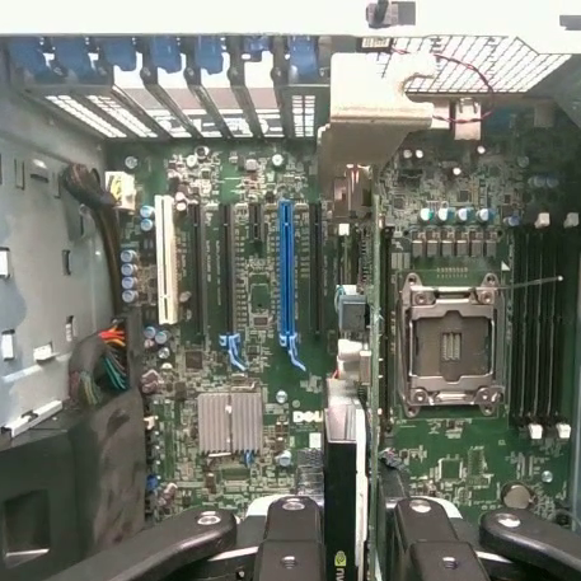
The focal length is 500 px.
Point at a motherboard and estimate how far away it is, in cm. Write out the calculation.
Position in the image: (262, 282)
Opposite edges: (143, 331), (574, 310)
Size in pixels = √((574 - 143)² + (331 - 310)²) = 432 px
Physical size ≈ 30.4 cm
Depth = focal length × physical size / size in pixels = 500 × 30.4 / 432 = 35.2 cm
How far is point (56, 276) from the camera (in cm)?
27.5
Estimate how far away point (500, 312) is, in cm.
35.4
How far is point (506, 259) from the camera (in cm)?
35.3
